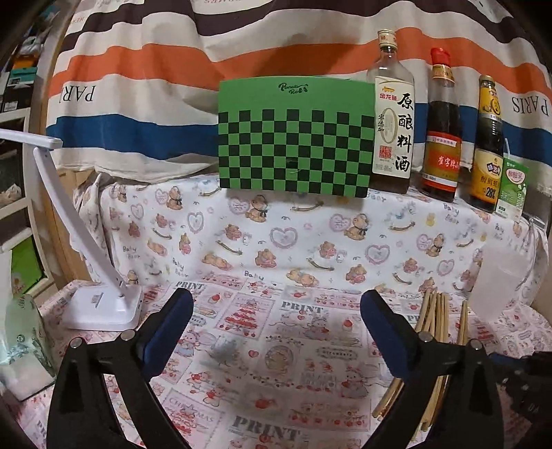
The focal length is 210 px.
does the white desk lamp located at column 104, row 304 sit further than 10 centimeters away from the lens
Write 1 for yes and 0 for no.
1

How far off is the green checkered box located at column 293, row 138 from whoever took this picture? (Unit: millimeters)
Close to 207 millimeters.

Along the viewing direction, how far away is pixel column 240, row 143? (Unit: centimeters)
It's 21.9 centimeters away.

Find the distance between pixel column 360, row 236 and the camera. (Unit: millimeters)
261 millimeters from the camera.

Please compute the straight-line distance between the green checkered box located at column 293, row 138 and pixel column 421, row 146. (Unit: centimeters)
Close to 21.2 centimeters.

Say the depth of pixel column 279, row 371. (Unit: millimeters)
Pixel column 279, row 371 sits about 170 millimeters away.

